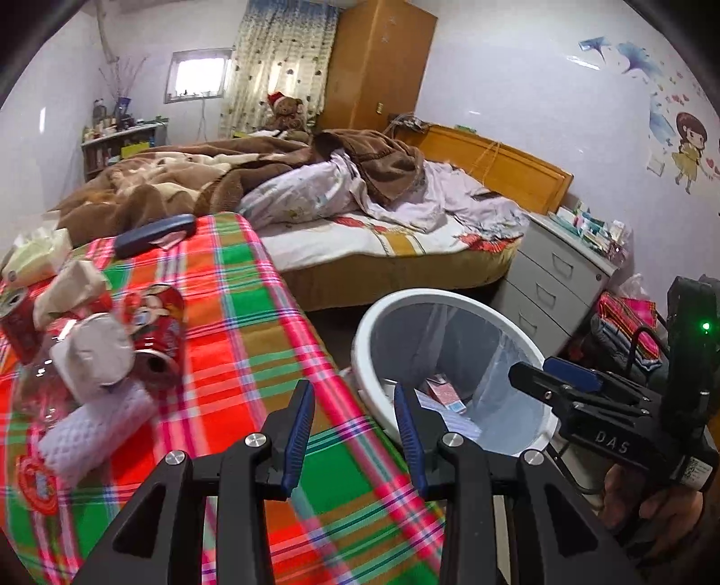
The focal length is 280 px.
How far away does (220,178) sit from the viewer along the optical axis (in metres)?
0.618

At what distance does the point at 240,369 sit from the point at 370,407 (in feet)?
0.365

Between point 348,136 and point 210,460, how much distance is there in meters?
1.071

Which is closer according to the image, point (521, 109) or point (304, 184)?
point (304, 184)

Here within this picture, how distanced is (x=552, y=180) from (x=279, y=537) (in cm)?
153.7

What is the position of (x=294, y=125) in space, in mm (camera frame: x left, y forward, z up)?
(559, 2017, 1714)

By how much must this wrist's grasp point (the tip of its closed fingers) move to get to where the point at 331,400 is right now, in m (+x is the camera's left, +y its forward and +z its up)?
(0.020, 0.082, -0.032)

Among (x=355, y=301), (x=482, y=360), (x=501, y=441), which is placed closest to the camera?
(x=501, y=441)

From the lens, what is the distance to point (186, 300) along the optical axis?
0.263 meters

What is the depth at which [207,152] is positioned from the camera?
111.8 cm

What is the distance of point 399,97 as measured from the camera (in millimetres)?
1651

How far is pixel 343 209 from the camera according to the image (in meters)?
0.830

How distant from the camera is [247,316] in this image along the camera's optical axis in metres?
0.261

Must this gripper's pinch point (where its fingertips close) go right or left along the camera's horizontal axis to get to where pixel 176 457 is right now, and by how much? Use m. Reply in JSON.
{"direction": "left", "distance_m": 0.053}

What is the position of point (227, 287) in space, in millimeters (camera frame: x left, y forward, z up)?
(147, 291, 32)

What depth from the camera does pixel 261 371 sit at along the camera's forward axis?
0.711ft

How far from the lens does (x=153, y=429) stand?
151 millimetres

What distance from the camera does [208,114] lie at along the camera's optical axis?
1.701 m

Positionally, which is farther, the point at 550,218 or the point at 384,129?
the point at 384,129

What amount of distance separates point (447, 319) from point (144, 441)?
0.368 m

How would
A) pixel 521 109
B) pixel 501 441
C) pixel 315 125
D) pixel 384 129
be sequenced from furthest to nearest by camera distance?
pixel 315 125 > pixel 384 129 > pixel 521 109 > pixel 501 441

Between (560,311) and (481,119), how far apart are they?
51.97 inches

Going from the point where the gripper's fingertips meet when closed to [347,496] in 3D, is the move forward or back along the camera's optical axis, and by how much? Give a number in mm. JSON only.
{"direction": "forward", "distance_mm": 24}

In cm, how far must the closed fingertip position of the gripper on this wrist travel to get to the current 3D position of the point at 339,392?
9.3

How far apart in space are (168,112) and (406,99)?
204.5cm

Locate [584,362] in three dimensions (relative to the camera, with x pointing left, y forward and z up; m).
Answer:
(-0.691, 0.622, -0.140)

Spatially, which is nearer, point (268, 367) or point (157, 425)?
point (157, 425)
